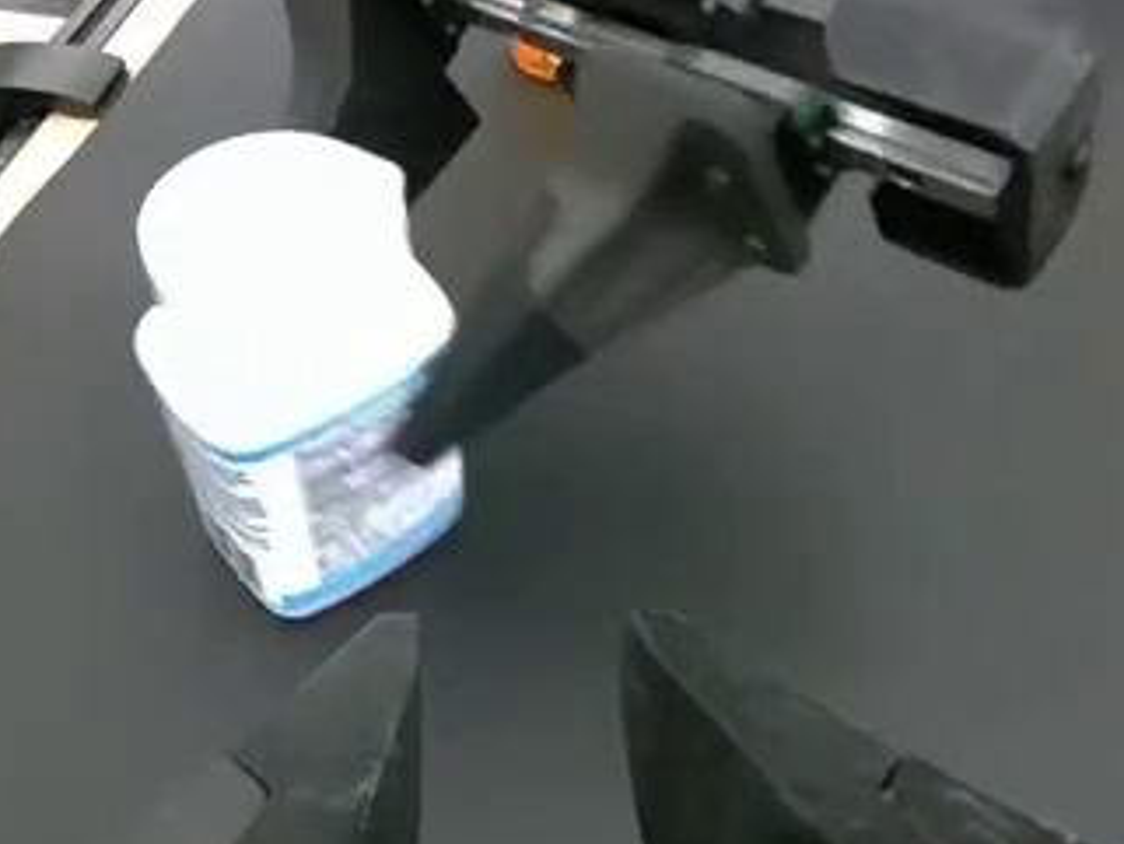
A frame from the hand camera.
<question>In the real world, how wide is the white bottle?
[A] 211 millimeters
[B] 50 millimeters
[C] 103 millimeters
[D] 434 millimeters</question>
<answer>[B]</answer>
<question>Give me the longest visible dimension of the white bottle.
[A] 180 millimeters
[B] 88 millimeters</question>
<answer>[B]</answer>
